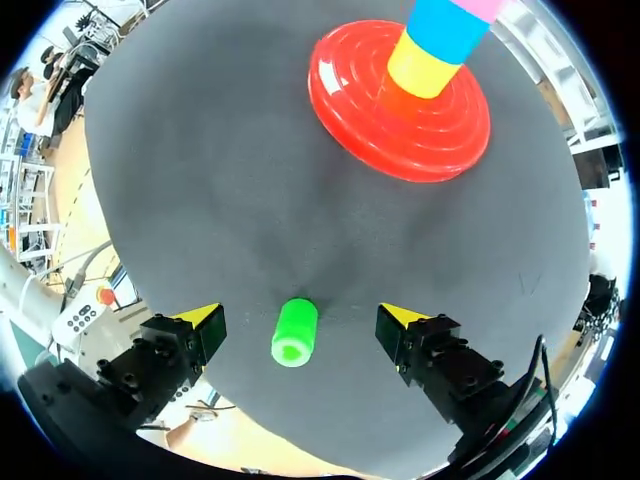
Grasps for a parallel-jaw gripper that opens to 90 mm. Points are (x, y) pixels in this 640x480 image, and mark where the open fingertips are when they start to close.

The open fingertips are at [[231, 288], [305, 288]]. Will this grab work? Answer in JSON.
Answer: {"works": false, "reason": "misses"}

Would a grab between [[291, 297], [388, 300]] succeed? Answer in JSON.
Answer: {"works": false, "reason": "slips"}

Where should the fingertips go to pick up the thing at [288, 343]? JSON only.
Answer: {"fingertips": [[263, 316], [331, 334]]}

